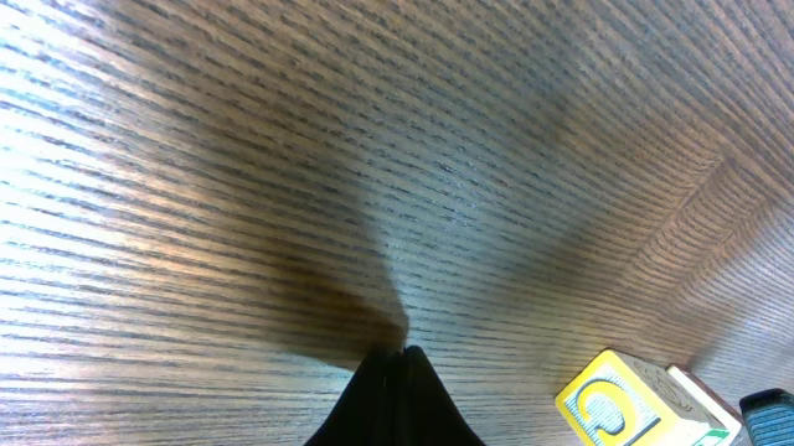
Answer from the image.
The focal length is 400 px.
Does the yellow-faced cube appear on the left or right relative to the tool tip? right
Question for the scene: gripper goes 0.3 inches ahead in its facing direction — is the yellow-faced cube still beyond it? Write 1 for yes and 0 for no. 1
